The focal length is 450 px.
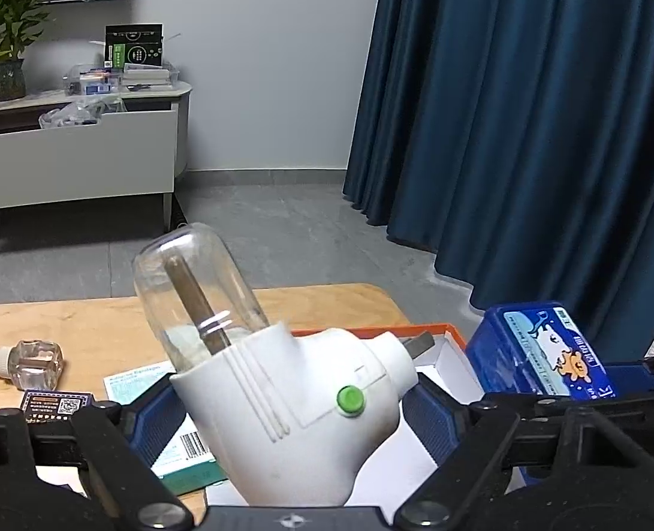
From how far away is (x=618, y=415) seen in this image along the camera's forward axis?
0.108m

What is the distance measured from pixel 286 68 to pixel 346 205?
0.582 m

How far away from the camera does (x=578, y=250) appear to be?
3.165 ft

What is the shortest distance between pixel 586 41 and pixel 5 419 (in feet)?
3.802

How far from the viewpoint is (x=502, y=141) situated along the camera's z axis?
44.62 inches

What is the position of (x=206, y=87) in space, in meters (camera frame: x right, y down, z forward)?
(-0.423, -0.641, 1.477)

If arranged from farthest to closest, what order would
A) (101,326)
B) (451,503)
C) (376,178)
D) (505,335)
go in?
(376,178) > (101,326) > (505,335) > (451,503)

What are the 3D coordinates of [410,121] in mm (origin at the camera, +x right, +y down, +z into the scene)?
(287, -488, 1457)

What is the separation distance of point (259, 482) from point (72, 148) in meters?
1.129

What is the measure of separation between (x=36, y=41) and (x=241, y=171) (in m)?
0.938

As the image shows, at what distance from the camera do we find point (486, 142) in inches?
45.77

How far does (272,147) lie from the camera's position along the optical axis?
171.0 centimetres

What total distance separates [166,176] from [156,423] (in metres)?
1.146

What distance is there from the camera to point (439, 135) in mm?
1339

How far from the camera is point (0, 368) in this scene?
0.285 metres

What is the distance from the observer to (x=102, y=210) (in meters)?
1.391

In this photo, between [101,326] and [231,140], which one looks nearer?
[101,326]

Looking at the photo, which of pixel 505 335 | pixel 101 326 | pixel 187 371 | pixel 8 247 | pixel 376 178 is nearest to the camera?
pixel 187 371

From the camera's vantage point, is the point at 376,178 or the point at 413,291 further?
the point at 376,178

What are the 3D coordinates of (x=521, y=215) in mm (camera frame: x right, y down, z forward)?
(499, -130, 1069)

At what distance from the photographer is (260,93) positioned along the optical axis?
5.135 feet

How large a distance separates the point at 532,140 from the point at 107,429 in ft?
3.696

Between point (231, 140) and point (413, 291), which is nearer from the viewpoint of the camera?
point (413, 291)
